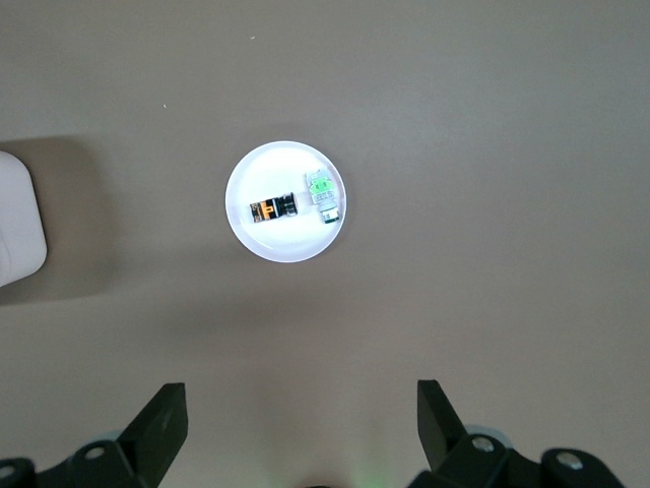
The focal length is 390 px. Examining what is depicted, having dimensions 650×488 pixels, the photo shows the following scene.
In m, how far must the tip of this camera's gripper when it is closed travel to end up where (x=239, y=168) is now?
0.479

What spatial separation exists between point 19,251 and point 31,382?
0.864 ft

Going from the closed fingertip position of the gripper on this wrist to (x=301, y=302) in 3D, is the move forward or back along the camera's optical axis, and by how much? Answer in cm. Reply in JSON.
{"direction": "forward", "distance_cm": 47.7}

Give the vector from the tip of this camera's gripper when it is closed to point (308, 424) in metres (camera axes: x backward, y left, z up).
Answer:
(-0.512, 0.022, -0.249)

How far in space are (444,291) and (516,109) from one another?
29.8 cm

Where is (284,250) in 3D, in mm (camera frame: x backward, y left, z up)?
(-622, 67, -8)

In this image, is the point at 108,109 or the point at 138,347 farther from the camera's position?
the point at 138,347

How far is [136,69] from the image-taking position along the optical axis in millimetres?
586

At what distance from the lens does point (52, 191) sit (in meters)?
0.618

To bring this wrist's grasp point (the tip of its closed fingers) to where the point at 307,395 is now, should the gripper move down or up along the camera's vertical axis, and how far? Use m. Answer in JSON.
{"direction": "down", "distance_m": 0.196}

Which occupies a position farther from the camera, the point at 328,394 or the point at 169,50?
the point at 328,394

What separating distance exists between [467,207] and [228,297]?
40.8 centimetres

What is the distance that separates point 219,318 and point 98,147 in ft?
1.078

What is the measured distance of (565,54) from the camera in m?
0.572

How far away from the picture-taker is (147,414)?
12.4cm

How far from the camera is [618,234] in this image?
0.613 metres

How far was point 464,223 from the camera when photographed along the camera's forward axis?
61.5 centimetres

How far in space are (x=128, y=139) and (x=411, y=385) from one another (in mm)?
604

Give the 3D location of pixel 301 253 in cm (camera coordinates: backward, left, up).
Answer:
(-61.8, 4.1, -1.3)

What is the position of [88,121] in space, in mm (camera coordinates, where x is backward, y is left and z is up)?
(-600, 367, 191)

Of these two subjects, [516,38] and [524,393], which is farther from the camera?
[524,393]

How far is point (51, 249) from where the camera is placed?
63.3 cm

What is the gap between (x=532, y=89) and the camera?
1.906ft

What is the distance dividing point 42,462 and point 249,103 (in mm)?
723

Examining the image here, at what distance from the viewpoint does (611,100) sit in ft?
1.907
